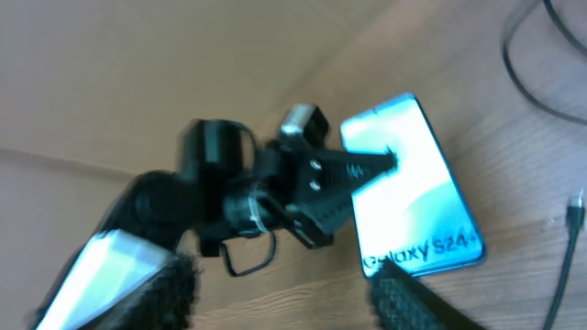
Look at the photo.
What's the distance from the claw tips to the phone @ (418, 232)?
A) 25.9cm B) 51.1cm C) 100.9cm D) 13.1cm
D) 13.1cm

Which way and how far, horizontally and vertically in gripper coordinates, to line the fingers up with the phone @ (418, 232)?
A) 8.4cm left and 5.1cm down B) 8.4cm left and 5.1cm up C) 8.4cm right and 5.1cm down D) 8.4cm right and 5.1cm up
C) 8.4cm right and 5.1cm down

